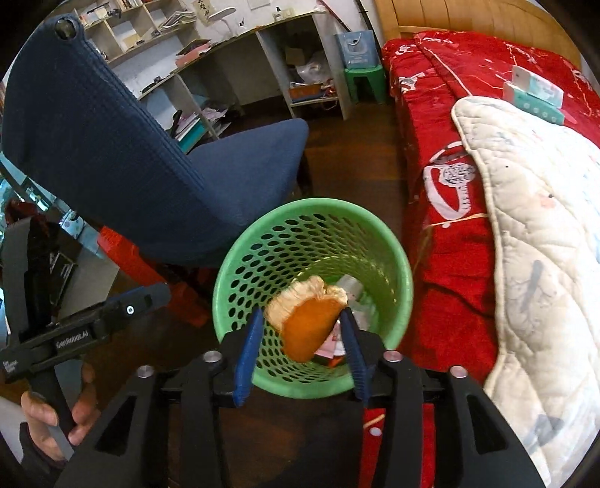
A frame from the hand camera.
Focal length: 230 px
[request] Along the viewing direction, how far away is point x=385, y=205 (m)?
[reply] 0.872 m
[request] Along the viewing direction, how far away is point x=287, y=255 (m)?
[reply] 0.421 m
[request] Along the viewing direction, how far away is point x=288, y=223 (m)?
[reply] 0.369 m
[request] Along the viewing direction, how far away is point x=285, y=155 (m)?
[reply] 0.484 m
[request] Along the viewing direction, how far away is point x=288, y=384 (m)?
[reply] 0.237 m
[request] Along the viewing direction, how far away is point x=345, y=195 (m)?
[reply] 0.975 m
